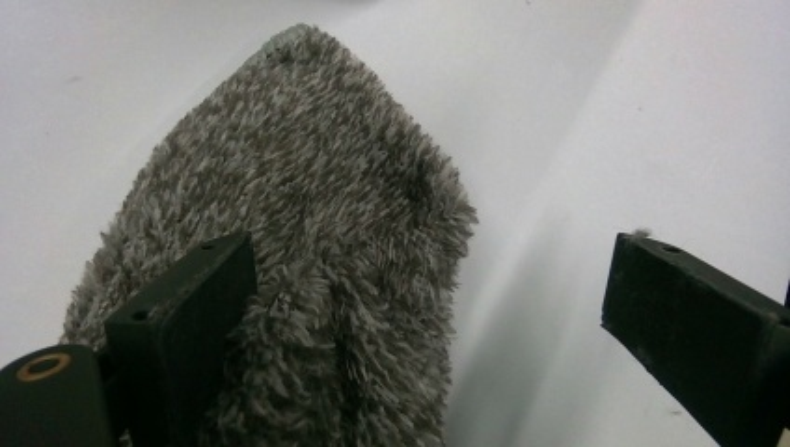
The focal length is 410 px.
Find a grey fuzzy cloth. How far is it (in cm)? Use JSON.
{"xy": [300, 162], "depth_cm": 12.8}
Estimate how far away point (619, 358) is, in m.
0.125
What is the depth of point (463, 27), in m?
0.170
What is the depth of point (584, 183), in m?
0.146
